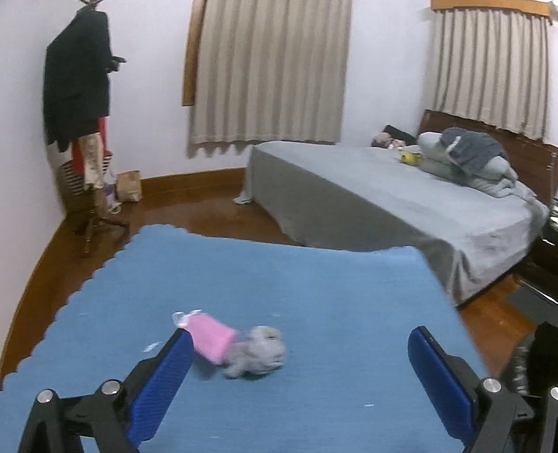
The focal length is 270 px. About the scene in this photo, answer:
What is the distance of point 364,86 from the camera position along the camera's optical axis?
2577 millimetres

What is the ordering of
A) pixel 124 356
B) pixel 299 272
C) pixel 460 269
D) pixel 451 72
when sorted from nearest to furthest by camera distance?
pixel 124 356, pixel 299 272, pixel 460 269, pixel 451 72

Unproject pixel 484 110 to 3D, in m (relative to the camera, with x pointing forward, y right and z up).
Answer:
(1.828, 1.892, 1.167)

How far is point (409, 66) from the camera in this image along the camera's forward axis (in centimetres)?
255.2

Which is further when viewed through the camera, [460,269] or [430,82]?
[430,82]

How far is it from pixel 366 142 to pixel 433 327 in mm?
2980

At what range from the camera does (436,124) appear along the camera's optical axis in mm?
2401

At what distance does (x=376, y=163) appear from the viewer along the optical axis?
164.9 cm

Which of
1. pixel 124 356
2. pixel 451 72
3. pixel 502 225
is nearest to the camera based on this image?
pixel 124 356

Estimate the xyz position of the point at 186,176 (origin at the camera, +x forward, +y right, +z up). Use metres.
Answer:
(2.254, -0.814, 0.445)

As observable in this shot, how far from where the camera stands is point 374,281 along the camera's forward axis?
401 mm

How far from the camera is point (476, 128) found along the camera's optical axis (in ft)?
6.508

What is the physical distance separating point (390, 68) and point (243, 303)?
128.07 inches

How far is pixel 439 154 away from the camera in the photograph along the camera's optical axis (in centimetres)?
158.2

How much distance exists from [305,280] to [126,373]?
0.916 feet

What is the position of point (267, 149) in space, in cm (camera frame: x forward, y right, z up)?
(183.3, -8.4, 53.8)

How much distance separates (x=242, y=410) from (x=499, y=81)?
2917 mm

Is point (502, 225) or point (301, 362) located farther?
point (502, 225)

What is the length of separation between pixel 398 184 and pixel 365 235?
0.348 m

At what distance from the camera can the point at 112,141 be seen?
1869 millimetres

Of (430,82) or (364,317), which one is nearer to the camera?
(364,317)

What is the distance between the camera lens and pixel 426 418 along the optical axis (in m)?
0.185

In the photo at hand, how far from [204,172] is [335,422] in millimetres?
2324
